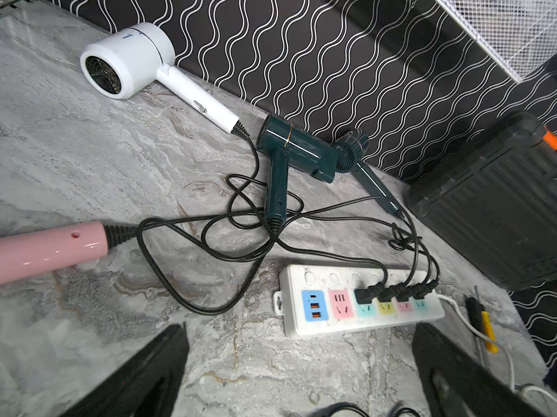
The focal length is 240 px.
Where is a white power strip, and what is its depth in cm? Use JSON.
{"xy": [315, 302], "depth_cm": 29.7}
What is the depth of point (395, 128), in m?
0.617
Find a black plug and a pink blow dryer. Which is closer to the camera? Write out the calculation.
Black plug: at (365, 295), depth ≈ 32.6 cm
Pink blow dryer: at (53, 253), depth ≈ 19.4 cm
Comparison: 19.4 < 32.6
Closer: pink blow dryer
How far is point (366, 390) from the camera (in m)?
0.300
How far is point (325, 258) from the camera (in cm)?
38.6
